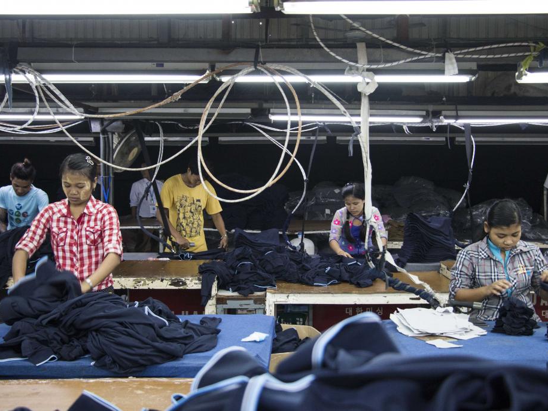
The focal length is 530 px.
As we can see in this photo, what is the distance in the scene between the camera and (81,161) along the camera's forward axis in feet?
9.79

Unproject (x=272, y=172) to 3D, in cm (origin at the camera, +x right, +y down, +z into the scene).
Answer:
(-2, -54, 864)

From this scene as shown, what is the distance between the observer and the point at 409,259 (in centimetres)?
497

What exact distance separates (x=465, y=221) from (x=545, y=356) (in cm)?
594

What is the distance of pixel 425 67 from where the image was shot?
393 cm

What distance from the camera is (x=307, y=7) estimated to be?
2202 millimetres

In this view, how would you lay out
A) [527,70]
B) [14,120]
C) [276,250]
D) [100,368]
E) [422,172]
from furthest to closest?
[422,172] → [14,120] → [276,250] → [527,70] → [100,368]

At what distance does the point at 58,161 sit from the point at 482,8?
8040mm

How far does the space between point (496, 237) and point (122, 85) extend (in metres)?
6.10

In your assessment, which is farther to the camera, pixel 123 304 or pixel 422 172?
pixel 422 172

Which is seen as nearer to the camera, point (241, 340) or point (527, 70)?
point (241, 340)

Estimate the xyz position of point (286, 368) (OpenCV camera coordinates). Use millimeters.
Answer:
(25, 313, 1015)

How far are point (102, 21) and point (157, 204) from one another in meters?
3.51

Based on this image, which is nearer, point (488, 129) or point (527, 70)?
point (527, 70)

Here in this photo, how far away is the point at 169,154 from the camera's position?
29.1 ft

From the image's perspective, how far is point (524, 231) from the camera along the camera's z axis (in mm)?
7305

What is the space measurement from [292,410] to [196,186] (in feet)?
15.0

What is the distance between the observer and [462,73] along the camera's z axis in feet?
12.9

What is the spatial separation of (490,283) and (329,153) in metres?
5.79

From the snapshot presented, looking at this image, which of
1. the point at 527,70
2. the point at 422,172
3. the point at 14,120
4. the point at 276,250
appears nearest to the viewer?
the point at 527,70

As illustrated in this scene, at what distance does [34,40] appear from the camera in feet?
16.6

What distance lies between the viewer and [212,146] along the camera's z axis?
28.2 ft

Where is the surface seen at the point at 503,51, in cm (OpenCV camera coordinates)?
(198, -133, 454)
